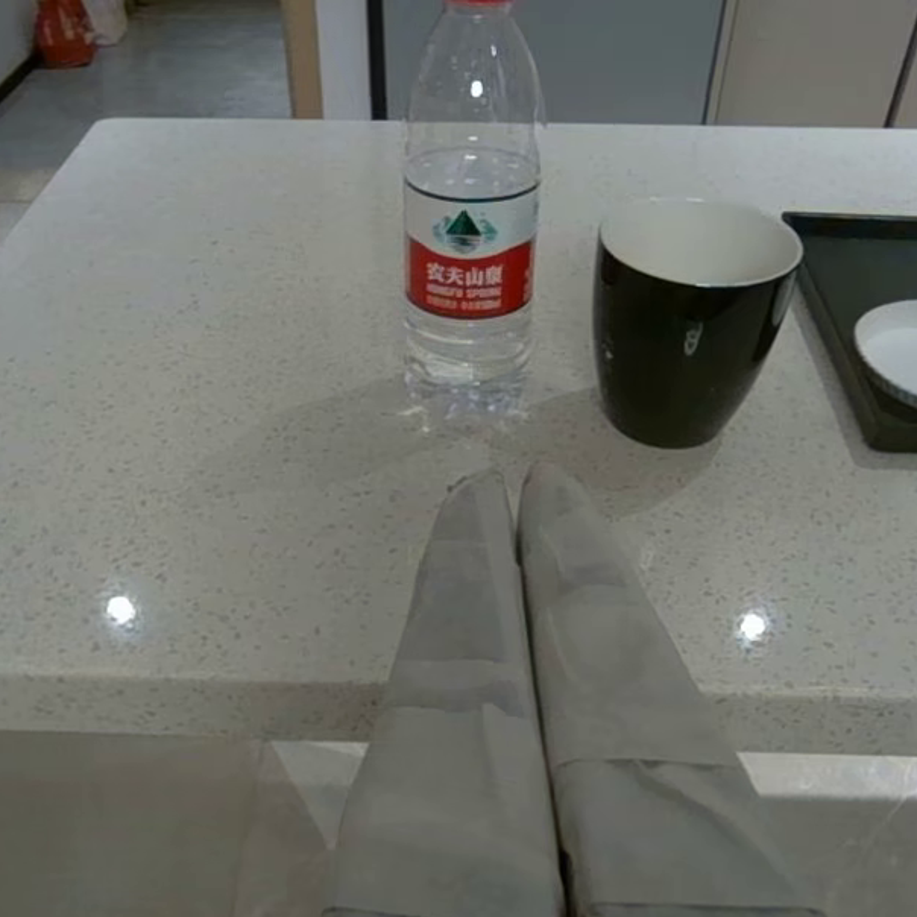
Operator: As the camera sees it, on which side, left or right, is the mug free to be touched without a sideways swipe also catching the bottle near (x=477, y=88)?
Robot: right
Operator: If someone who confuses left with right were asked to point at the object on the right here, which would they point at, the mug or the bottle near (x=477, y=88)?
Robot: the bottle
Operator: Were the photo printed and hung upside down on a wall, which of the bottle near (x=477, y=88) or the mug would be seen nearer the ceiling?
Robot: the mug
